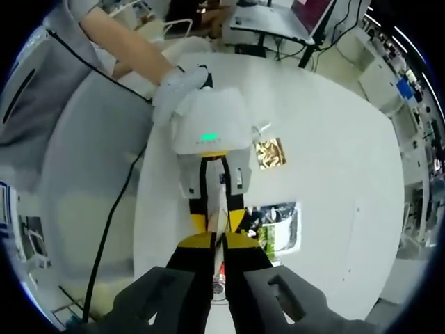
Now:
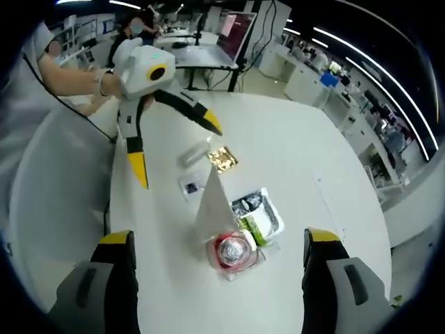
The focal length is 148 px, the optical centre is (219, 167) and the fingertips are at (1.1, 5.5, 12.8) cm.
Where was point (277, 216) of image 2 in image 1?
[298, 234]
